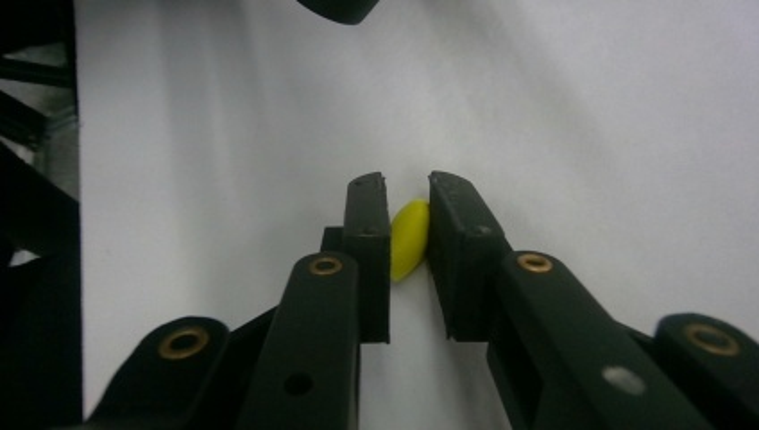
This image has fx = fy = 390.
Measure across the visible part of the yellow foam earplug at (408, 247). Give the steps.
Physical size ≈ 2.0 cm
Edges: (406, 274), (412, 201)
Apparent size = √((412 − 406)² + (274 − 201)²) = 73 px
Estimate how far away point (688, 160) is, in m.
0.104
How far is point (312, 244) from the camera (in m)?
0.116
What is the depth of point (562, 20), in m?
0.126
